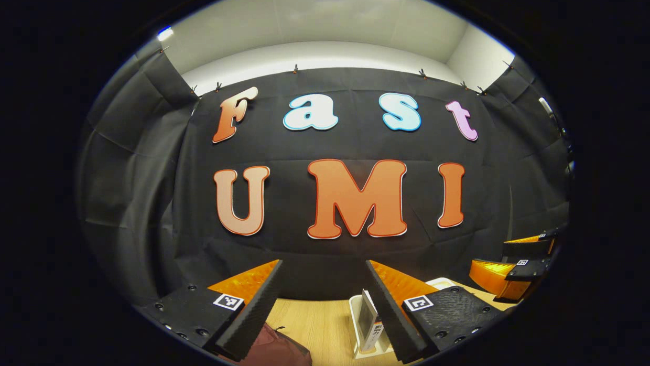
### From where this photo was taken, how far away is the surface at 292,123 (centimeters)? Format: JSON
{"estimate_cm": 50.7}

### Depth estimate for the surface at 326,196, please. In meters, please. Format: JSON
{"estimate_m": 0.464}

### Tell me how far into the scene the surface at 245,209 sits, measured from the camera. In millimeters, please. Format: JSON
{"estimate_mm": 490}

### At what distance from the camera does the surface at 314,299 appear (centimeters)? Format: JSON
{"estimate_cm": 44.4}

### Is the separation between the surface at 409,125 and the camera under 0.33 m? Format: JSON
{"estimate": false}

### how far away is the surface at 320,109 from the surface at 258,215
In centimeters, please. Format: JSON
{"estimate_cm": 43.4}

